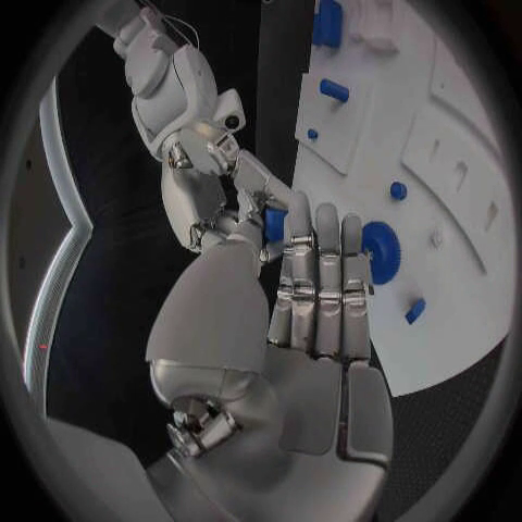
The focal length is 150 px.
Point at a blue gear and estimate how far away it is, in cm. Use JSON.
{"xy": [380, 253], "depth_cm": 13.2}
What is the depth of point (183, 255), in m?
0.96
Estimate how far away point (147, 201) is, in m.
1.37
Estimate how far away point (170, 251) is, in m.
0.98
